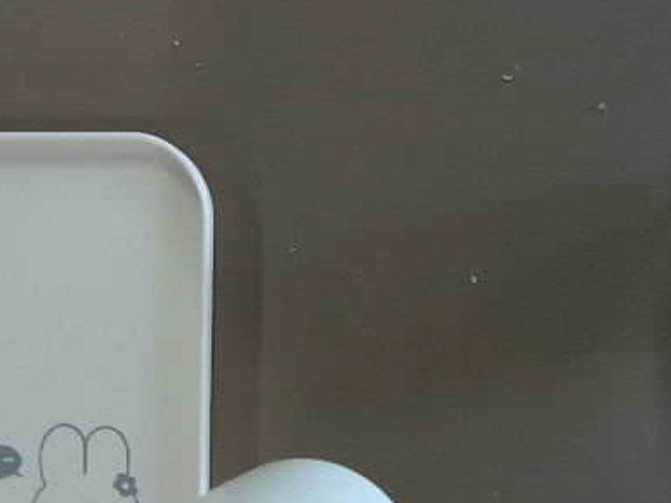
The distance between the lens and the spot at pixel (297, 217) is 318 mm.
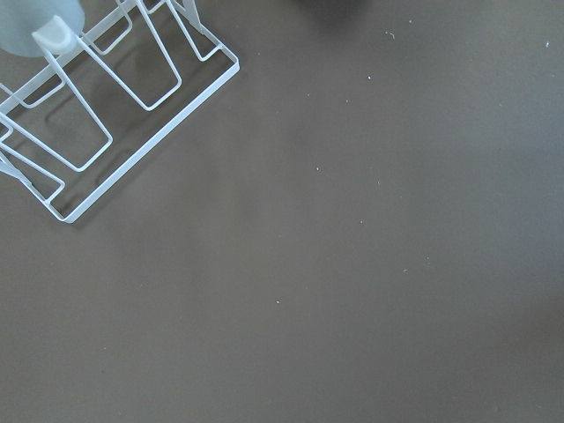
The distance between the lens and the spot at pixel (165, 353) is 363 mm.
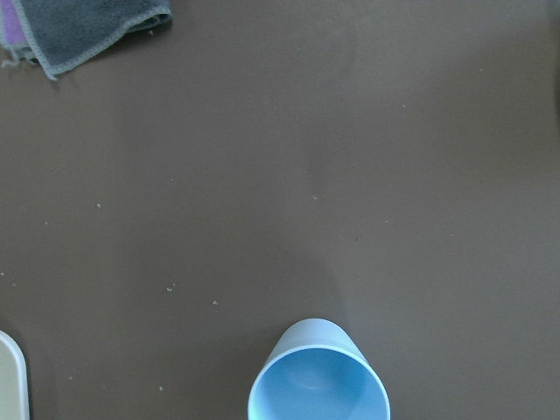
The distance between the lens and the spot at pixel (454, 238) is 291 mm.
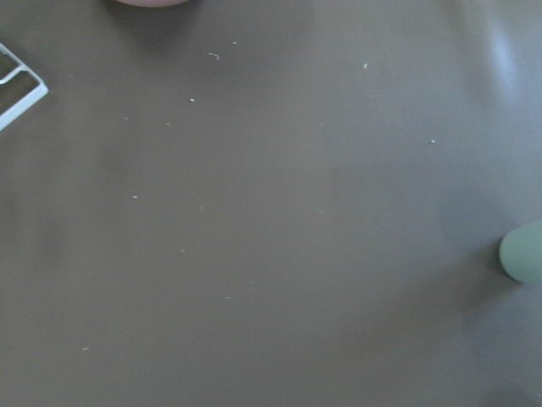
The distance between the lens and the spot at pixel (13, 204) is 320 mm.
